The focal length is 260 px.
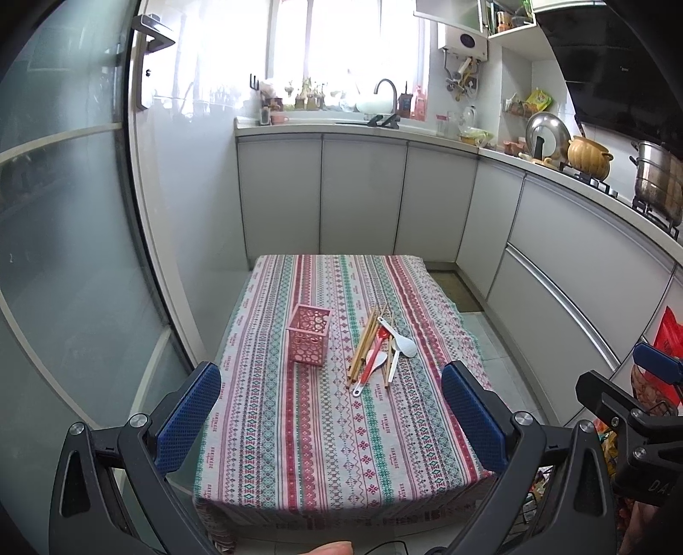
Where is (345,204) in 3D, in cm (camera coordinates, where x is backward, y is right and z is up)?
(-124.7, 5.5, 41.5)

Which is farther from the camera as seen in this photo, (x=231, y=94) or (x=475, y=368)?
(x=231, y=94)

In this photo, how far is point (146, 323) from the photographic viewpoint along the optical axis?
360 millimetres

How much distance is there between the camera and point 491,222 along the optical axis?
3.552 ft

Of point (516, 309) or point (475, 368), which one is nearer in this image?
point (475, 368)

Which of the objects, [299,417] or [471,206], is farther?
[471,206]

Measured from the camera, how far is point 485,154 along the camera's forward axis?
39.91 inches

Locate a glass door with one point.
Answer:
[64,235]

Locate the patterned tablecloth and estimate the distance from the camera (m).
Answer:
(325, 436), 0.409 m

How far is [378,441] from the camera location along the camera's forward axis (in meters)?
0.40

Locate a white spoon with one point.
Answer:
(381, 358)

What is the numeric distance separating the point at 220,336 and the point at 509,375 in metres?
1.22

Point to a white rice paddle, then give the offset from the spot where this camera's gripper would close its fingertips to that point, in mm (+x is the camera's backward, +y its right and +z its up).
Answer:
(402, 348), offset (-448, 158, -103)

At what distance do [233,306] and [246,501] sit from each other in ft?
3.19

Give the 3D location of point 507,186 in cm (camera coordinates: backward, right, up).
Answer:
(-92.0, 77.5, 45.5)

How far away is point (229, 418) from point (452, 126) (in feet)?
6.28

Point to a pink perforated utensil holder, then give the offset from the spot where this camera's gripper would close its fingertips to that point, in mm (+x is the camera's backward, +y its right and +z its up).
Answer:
(308, 334), offset (-355, -47, -51)

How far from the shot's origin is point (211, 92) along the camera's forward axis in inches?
26.24

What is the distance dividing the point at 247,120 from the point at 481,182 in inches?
48.98

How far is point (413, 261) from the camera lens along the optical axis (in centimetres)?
93.7

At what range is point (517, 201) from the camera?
86.2cm

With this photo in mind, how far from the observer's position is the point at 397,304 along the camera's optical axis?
731mm
